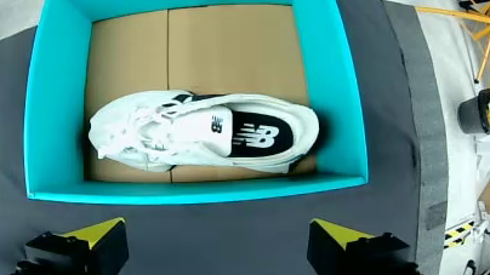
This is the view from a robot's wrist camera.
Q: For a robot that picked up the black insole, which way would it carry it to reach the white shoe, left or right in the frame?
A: Left.
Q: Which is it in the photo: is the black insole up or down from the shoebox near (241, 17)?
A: Down.
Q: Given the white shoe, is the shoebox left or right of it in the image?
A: Right.
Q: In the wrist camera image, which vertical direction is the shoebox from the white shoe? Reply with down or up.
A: Up.
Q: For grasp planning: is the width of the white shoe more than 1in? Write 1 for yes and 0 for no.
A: 1
